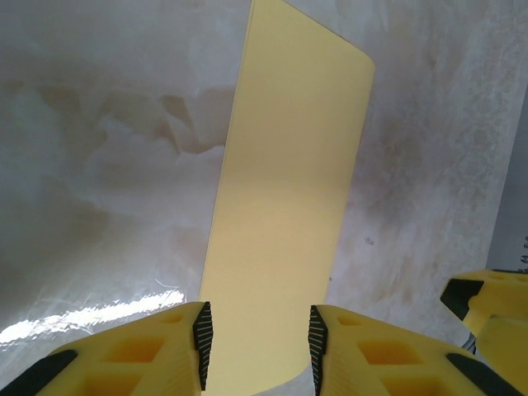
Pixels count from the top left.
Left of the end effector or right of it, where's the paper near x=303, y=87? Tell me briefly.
In this image, the paper near x=303, y=87 sits on the gripper's right.

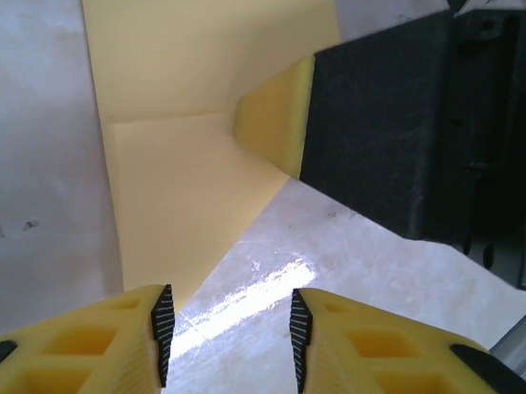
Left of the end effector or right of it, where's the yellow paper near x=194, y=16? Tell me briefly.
In this image, the yellow paper near x=194, y=16 sits on the gripper's left.

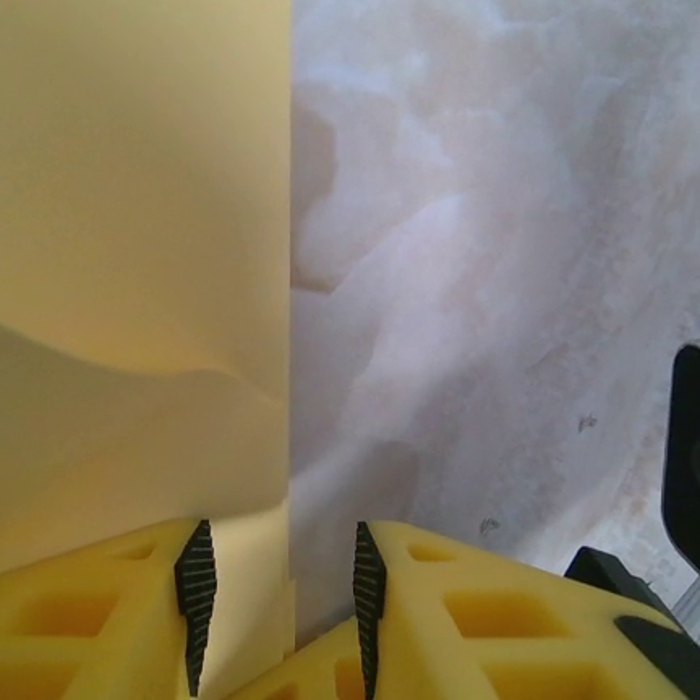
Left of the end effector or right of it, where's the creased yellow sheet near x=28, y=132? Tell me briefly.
In this image, the creased yellow sheet near x=28, y=132 sits on the gripper's left.

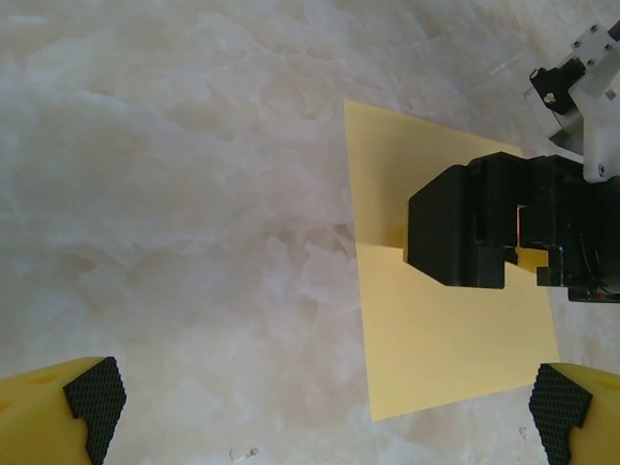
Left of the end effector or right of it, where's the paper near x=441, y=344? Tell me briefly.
In this image, the paper near x=441, y=344 sits on the gripper's right.

